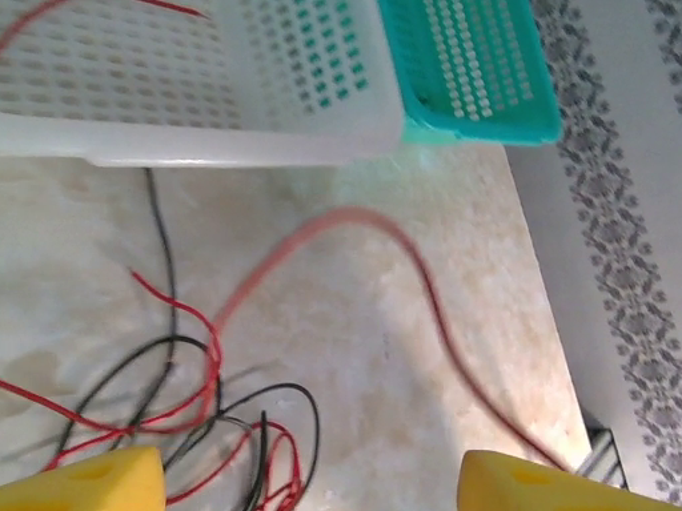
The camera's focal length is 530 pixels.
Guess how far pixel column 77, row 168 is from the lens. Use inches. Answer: 11.2 in.
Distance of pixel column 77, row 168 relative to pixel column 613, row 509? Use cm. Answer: 29.5 cm.
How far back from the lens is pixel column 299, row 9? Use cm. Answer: 35.7 cm.
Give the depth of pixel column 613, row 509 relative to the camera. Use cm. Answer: 7.2 cm.
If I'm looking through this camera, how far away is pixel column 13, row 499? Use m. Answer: 0.068 m.
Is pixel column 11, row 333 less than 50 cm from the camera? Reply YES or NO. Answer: YES.
